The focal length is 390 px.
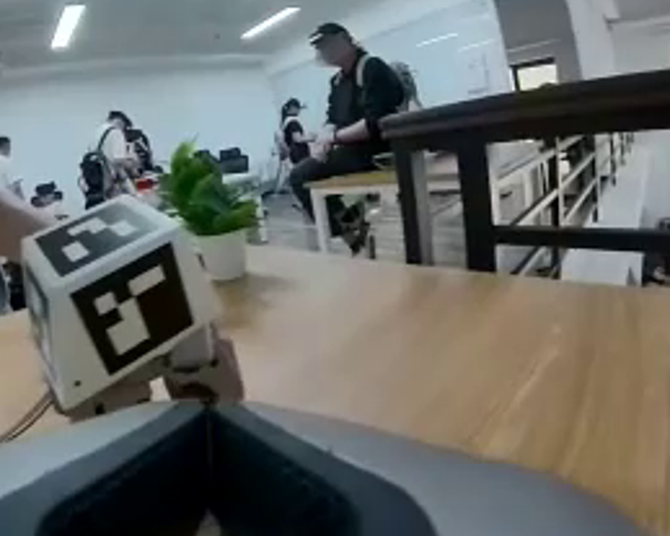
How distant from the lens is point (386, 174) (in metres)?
1.97

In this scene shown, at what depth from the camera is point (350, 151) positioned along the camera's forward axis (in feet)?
6.90

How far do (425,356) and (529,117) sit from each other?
16.86 inches

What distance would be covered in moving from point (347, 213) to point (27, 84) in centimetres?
506.6

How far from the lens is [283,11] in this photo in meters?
5.15

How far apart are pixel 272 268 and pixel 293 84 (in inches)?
238.85

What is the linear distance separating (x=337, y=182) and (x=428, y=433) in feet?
5.85

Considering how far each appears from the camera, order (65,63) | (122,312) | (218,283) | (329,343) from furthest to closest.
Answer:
1. (65,63)
2. (218,283)
3. (329,343)
4. (122,312)

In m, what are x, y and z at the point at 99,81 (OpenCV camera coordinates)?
(-3.385, -2.781, 4.653)

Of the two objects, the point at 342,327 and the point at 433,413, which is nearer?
the point at 433,413

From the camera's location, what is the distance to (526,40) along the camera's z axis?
4454 mm

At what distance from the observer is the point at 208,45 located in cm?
556.5

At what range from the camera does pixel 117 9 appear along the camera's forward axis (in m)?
4.41

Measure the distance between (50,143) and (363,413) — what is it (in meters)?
5.94

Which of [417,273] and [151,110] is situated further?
[151,110]

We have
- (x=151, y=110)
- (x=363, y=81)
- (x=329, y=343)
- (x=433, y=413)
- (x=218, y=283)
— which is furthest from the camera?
(x=151, y=110)

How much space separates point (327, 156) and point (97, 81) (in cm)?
472.6

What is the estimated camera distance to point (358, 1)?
528.6 centimetres

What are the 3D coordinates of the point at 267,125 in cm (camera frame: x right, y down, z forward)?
(-108.0, -244.8, 641.6)

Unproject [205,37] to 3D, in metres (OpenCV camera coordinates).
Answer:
(-1.954, -3.803, 5.506)

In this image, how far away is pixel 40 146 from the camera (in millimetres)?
4264

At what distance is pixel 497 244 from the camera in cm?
75.8

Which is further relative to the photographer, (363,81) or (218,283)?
(363,81)
